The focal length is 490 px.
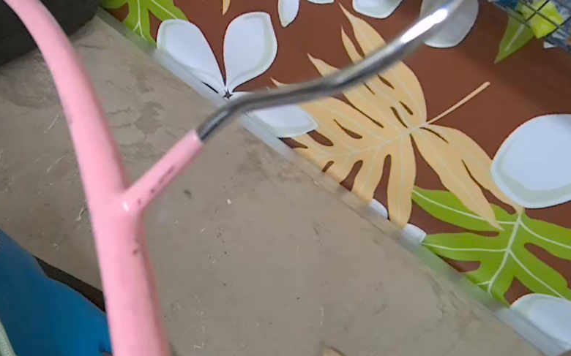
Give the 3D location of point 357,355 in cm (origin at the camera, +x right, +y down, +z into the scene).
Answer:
(6.1, 15.3, 46.9)

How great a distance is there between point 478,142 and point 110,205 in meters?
0.48

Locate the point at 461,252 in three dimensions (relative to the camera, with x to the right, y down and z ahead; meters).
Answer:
(0.182, 0.079, 0.595)

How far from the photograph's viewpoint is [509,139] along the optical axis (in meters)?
0.51

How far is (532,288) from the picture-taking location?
58.1cm

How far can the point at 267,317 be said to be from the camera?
452 millimetres

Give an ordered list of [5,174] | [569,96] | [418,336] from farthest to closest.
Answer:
[418,336] > [569,96] > [5,174]

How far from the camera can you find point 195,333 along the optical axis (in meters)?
0.41

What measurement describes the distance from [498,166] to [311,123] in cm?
18.7

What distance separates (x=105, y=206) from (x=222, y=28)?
0.51 meters

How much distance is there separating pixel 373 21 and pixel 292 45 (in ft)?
0.29

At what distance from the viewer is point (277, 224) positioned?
0.52m

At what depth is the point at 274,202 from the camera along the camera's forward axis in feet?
1.75

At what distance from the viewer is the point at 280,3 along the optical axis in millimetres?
529

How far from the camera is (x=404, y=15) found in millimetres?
487

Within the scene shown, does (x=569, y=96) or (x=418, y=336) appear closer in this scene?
(x=569, y=96)

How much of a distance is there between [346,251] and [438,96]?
16.2cm

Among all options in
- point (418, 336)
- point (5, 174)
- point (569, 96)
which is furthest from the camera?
point (418, 336)

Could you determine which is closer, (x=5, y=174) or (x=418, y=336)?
(x=5, y=174)

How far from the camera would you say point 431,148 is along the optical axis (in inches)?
21.50

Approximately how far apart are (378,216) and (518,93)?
18.9 centimetres

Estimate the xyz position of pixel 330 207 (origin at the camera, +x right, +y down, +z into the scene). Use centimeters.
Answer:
(4.2, 3.2, 56.2)
